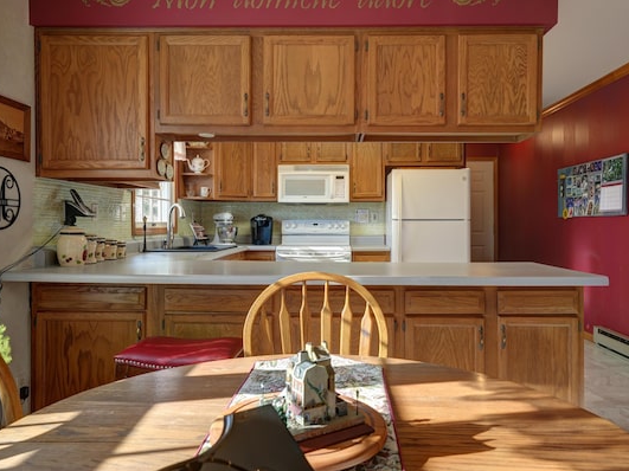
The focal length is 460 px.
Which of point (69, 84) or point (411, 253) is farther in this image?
point (411, 253)

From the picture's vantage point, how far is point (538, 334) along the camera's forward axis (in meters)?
2.20

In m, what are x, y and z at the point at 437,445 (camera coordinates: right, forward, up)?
(0.20, 0.76, -0.35)

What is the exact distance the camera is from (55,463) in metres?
0.72

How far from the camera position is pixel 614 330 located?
404 cm

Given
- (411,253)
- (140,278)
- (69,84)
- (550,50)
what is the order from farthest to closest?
(411,253), (550,50), (69,84), (140,278)

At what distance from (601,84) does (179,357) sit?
435 centimetres

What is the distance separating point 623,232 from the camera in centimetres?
391

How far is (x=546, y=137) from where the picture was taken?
17.5 feet

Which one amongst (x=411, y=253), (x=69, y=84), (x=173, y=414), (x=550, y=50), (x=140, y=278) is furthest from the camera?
(x=411, y=253)

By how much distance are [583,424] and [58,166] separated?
8.68 feet

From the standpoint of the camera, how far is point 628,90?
12.4 ft

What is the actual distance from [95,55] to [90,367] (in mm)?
1665

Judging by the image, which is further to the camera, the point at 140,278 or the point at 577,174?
the point at 577,174

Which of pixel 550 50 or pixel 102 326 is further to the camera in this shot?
pixel 550 50

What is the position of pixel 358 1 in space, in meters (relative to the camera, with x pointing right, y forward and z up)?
(0.24, 2.47, 1.26)

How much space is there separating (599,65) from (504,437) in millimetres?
4082

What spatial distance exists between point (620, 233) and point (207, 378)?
409 centimetres

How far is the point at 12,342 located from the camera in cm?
228

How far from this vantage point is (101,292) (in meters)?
2.34

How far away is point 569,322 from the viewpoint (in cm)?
218

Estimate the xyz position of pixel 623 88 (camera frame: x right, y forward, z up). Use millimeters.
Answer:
(2628, 3848, 1253)

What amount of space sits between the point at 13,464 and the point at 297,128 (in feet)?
6.90
